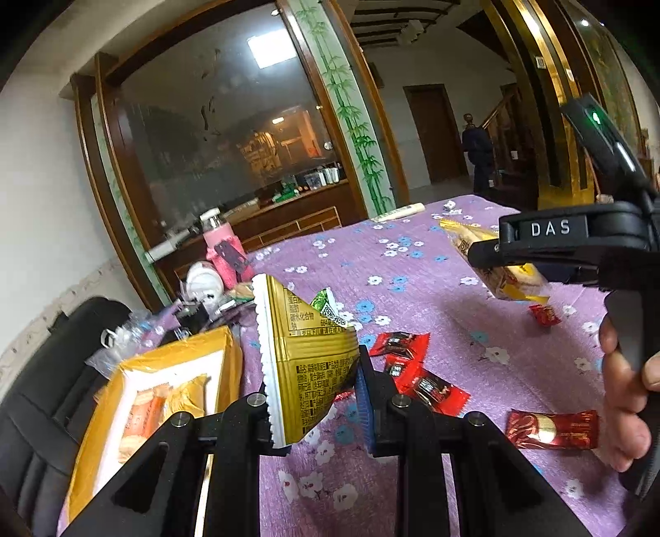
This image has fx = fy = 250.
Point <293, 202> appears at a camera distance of 1.18 m.
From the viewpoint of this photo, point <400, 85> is 3.35 m away.
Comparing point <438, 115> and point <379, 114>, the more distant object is point <438, 115>.
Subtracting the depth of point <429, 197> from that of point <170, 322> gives -2.99 m.
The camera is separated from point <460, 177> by 3.93 m.
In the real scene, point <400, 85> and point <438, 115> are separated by 0.90 m, point to point.
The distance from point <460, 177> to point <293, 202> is 4.14 m.
